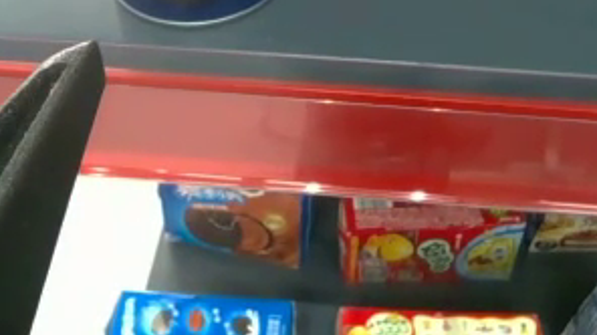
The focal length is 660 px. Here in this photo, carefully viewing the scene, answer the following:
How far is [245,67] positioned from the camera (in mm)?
213

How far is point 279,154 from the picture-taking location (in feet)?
0.729

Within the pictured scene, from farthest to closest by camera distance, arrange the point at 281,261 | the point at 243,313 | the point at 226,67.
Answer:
the point at 281,261
the point at 243,313
the point at 226,67

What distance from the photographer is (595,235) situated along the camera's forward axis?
0.581m

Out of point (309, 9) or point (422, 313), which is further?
point (422, 313)

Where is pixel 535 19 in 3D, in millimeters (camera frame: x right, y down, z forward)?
(81, -51, 221)

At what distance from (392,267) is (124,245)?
0.806ft

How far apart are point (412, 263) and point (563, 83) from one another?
0.377 m

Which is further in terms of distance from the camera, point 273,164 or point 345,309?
point 345,309

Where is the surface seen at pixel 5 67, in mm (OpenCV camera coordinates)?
(-97, -33, 216)

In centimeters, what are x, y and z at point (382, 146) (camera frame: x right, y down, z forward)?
(2.7, -0.7, 21.6)

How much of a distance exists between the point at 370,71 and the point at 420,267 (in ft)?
1.268

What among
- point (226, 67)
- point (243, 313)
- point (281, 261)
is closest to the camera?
point (226, 67)

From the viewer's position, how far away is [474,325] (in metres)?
0.486

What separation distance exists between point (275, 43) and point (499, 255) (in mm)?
404

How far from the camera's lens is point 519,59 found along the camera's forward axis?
210mm

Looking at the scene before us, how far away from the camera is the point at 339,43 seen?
0.214 m

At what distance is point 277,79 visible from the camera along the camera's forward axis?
214mm

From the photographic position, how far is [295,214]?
55.2 cm

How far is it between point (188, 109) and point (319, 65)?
0.045 m

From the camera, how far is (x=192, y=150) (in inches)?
8.84

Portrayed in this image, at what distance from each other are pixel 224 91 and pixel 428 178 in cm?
7.3

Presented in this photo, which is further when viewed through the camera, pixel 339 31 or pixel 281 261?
pixel 281 261
